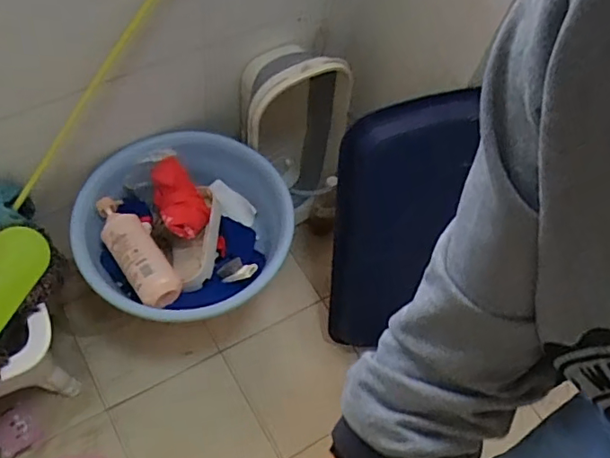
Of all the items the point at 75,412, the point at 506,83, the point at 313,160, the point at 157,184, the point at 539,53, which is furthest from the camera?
the point at 313,160

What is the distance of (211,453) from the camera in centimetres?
121.8

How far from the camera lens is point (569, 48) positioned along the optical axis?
0.842 feet

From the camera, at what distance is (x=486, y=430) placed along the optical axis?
1.236 ft

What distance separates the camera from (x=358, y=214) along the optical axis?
3.953 ft

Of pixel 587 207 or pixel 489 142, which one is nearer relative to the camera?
pixel 587 207

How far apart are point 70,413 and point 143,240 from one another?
0.521 m

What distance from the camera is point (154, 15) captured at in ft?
3.122

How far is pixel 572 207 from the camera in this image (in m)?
0.284

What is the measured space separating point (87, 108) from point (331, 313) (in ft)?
2.435

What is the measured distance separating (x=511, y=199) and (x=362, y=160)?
805mm

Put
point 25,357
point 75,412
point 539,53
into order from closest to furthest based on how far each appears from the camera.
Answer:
point 539,53, point 25,357, point 75,412

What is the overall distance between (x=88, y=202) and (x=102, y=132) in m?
0.170

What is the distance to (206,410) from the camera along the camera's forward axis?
4.145ft

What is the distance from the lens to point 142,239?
1042 millimetres

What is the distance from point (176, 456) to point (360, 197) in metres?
0.722

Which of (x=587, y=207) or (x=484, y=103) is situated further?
(x=484, y=103)

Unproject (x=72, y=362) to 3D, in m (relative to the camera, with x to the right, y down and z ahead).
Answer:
(-0.568, 0.325, 1.263)

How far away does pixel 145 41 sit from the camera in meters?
0.976

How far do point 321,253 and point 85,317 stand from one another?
0.638 m

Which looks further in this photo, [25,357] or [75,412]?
[75,412]

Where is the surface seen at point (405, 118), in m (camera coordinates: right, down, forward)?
(0.188, -0.208, 1.065)

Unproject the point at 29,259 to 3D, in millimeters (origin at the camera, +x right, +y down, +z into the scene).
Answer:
(-510, 55, 960)
